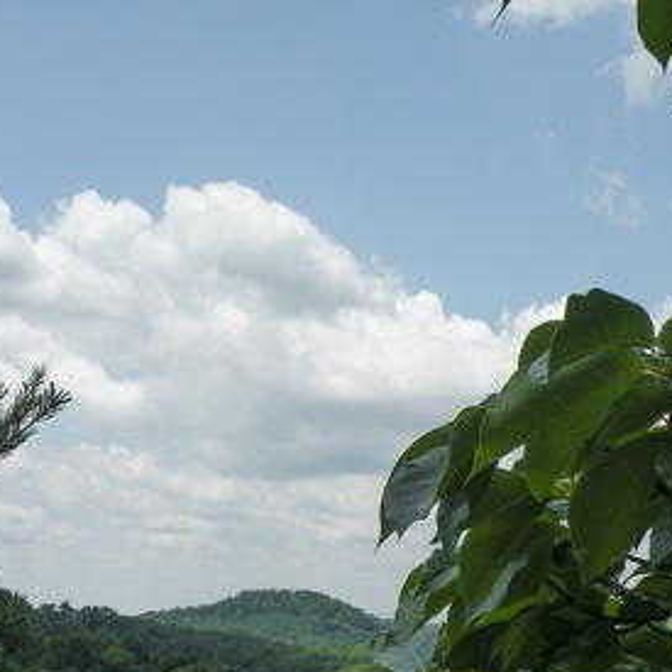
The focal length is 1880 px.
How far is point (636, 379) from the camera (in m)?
1.464
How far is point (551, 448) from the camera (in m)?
1.469
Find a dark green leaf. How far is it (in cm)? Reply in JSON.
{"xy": [612, 504], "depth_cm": 148.0}
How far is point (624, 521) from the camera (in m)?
1.480
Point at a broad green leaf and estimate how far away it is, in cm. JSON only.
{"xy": [555, 414], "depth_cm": 146.5}
